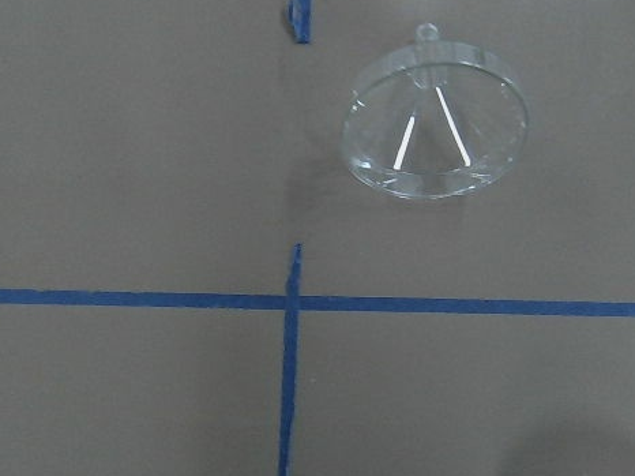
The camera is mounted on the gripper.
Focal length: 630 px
Could you estimate how far the spot at (x=432, y=173) is from the camera? Answer in inches. Digits only.
Answer: 17.0
Find the depth of the spot at (x=517, y=298). Answer in inches. Digits only.
Answer: 16.7
From where this photo was taken, how far away is the spot at (x=217, y=227)? Answer in inches. Digits only.
Answer: 16.8
The spot at (x=405, y=326) is how far from the camera? Answer in inches. Digits only.
Answer: 16.7
Give an estimate of the distance between the spot at (x=517, y=298) and the spot at (x=405, y=326). Answer in inches. Digits only.
Answer: 3.1
Estimate depth: the spot at (x=203, y=351). Answer in inches. Digits only.
Answer: 16.6
Camera distance of the spot at (x=305, y=322)? Answer in inches. Digits only.
Answer: 16.7
